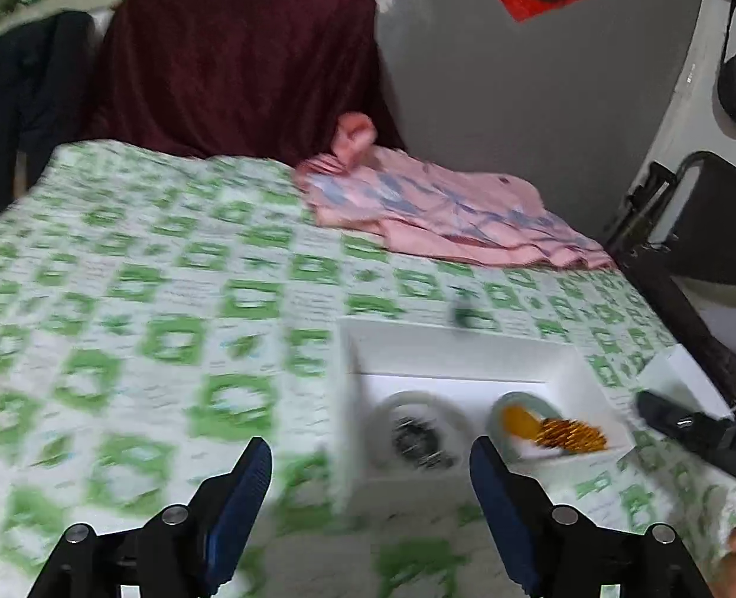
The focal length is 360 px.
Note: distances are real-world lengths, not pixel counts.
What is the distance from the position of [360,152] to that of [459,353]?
0.375 meters

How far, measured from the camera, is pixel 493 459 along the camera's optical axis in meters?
0.093

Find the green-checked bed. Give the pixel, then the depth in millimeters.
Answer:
(133, 315), 210 millimeters

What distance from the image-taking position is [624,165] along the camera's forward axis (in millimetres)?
738

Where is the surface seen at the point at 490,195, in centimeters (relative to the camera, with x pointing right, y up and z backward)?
(23.6, 20.7, -66.5)

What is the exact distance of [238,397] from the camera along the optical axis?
7.30 inches

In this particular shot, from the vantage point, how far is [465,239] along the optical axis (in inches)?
15.58

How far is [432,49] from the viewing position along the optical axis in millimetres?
596

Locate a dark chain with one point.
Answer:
(421, 442)

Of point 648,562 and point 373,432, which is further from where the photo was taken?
point 373,432

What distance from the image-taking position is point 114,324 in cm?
20.0

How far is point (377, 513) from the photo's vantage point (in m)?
0.154

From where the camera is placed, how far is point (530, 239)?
1.626ft

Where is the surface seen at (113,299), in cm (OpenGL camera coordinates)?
(-18.3, 0.6, -21.7)

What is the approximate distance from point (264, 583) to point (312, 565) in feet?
0.076

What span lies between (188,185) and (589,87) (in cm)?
84.1

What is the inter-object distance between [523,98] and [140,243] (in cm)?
76.2

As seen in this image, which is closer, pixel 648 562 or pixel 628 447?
pixel 648 562

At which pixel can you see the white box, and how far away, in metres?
(464,356), 0.229 metres

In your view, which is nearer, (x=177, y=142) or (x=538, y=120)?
(x=177, y=142)
